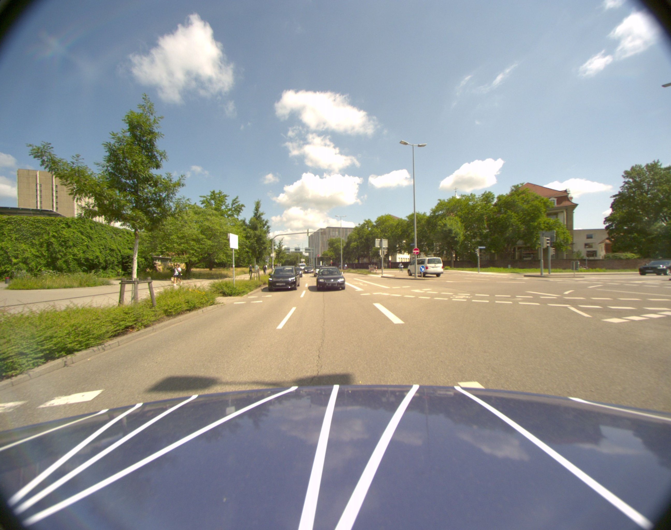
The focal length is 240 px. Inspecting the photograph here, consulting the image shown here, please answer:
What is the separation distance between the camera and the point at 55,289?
14168mm

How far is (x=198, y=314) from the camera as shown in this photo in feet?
26.3

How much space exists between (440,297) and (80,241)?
30.8 meters

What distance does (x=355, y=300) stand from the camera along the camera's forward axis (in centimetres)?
1100

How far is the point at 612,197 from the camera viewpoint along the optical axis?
54.5m

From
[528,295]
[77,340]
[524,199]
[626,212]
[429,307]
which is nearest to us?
[77,340]

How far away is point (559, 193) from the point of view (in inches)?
2328

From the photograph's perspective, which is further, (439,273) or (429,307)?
(439,273)

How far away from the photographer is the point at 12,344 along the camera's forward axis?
367 centimetres

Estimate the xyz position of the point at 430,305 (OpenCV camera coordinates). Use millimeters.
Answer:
(3644, 1474, 9152)

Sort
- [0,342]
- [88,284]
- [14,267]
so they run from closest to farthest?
[0,342]
[88,284]
[14,267]

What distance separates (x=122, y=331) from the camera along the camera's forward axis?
17.0ft

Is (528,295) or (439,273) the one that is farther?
(439,273)

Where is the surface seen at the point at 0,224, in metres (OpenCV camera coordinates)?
(-29.26, -3.73, 20.49)

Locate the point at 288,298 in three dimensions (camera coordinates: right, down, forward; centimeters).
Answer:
(-252, 160, 1226)

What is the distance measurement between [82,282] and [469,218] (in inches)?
2501

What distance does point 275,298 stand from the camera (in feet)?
40.4

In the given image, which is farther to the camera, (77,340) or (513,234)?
(513,234)

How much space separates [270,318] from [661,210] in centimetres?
8178

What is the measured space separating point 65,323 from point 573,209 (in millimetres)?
82481

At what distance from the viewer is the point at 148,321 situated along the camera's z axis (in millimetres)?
5956

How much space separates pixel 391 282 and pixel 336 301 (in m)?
10.9

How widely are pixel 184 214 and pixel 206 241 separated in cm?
1795
